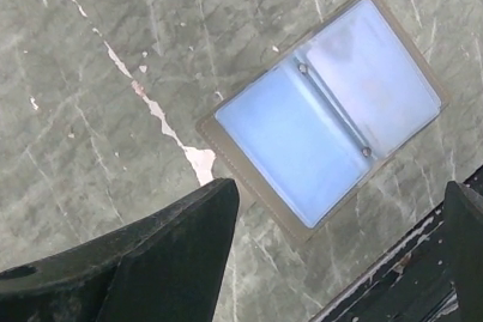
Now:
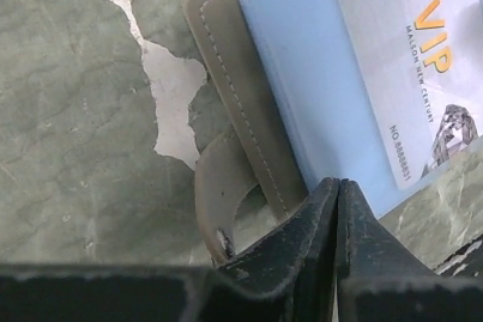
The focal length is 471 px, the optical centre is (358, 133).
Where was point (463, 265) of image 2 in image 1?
[423, 235]
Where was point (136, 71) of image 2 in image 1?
[184, 160]
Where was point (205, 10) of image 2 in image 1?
[206, 126]
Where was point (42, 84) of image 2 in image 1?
[149, 174]
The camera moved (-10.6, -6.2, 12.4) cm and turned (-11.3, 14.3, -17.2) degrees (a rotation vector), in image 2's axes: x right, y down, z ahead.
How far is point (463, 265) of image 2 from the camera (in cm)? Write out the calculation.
In image 1: (423, 235)
Lens distortion: small
Without the rotation = (423, 235) rotated by (11.3, -14.3, 17.2) degrees = (287, 138)
Shift in x = 287 - 463 = -176 px
Pixels from centre = 287 - 358 = -71 px
Depth = (focal length × move right - pixels from centre × move ahead) / shift = (471 × (-10.6) - (-71) × 12.4) / (-176) = (-4992.6 - (-880.4)) / (-176) = -4112.2 / (-176) = 23.4 cm
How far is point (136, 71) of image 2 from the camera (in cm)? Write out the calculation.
In image 1: (184, 160)
Lens distortion: small
Without the rotation = (184, 160) rotated by (11.3, -14.3, 17.2) degrees = (44, -16)
Shift in x = 44 - 136 = -92 px
Pixels from centre = 44 - 358 = -314 px
Depth = (focal length × move right - pixels from centre × move ahead) / shift = (471 × (-10.6) - (-314) × 12.4) / (-92) = (-4992.6 - (-3893.6)) / (-92) = -1099 / (-92) = 11.9 cm
